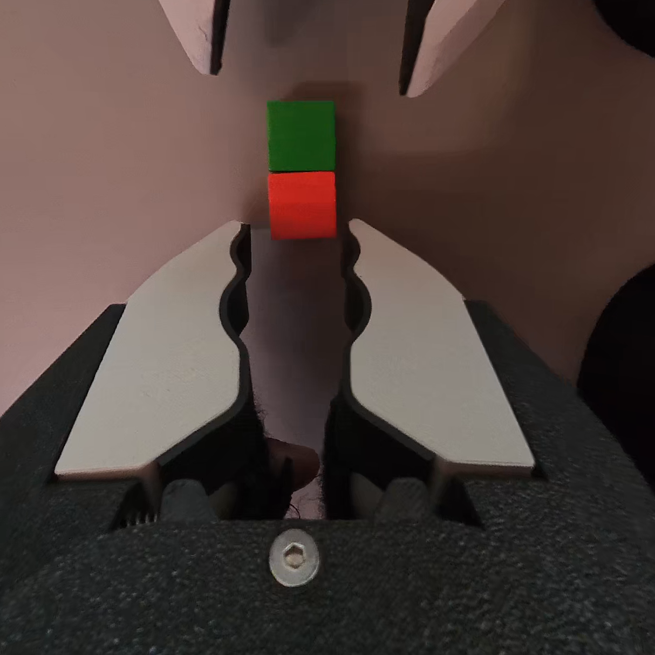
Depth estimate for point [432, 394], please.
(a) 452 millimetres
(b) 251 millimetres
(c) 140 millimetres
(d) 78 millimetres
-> (d)
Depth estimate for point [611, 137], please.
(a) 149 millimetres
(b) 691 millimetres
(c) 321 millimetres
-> (a)
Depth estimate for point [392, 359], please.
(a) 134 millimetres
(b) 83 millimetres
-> (b)
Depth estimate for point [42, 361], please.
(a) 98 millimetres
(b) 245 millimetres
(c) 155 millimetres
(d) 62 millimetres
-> (c)
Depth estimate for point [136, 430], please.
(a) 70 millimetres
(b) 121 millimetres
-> (a)
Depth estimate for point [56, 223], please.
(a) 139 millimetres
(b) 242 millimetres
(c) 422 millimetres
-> (a)
